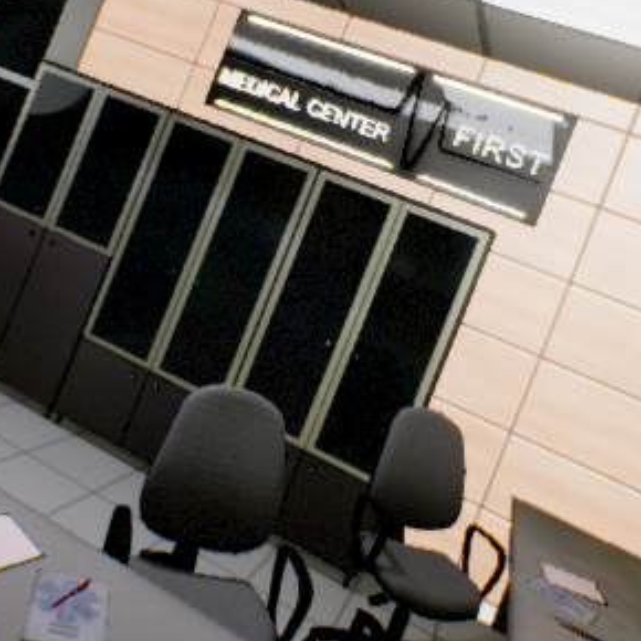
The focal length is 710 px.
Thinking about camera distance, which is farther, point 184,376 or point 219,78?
point 219,78

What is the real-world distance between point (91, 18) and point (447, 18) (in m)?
2.88

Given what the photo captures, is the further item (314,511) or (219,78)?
(219,78)

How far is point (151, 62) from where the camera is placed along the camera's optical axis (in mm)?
5105

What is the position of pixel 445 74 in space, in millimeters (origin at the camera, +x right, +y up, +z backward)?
(840, 1668, -4536)

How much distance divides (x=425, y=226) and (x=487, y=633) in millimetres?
2436

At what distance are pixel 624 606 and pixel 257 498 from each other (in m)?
1.93

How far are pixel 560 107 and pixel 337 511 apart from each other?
2.83 m

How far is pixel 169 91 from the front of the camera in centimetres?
508

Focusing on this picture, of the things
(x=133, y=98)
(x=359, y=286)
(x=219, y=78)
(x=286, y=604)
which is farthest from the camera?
(x=219, y=78)

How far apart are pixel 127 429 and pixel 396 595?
214cm

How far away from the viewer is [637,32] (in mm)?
3116

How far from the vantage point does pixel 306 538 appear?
4.39 meters

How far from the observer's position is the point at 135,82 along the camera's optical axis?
203 inches

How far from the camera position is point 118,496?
14.1 feet

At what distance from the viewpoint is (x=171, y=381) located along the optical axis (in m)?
4.58

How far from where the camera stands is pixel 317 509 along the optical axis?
4.36 meters

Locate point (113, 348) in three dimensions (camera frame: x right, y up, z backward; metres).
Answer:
(-1.34, -0.14, -4.67)

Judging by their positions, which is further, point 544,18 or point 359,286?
point 359,286

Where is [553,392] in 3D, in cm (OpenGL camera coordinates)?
(144, -41, -450)

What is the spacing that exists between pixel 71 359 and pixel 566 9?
3663 millimetres

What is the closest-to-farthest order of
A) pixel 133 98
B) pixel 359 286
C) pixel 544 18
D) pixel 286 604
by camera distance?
pixel 544 18, pixel 286 604, pixel 359 286, pixel 133 98

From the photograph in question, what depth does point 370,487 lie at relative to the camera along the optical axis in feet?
12.1
